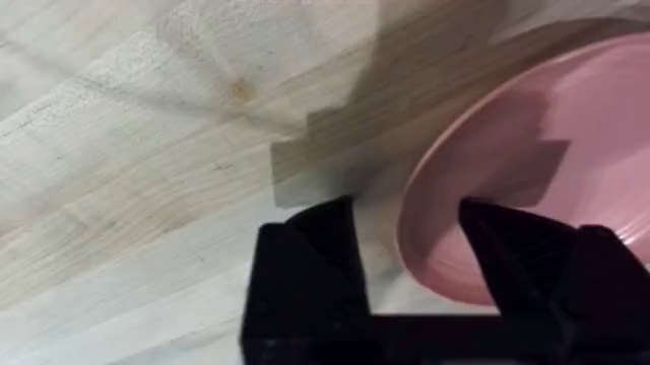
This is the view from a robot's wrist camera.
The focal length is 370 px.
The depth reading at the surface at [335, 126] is 6.9 inches.
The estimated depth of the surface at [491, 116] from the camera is 6.8 inches.
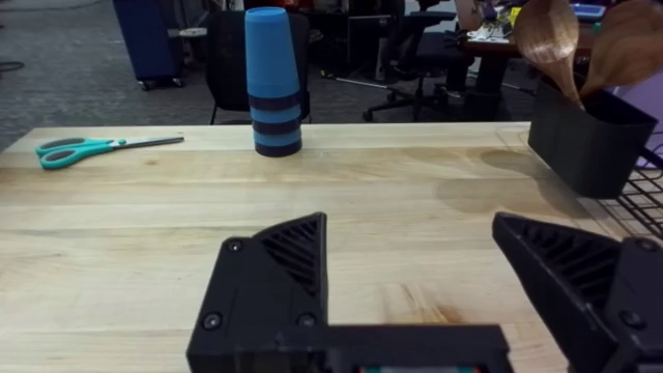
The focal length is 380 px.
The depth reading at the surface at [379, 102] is 106.8 inches.
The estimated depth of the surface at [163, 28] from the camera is 107.8 inches.
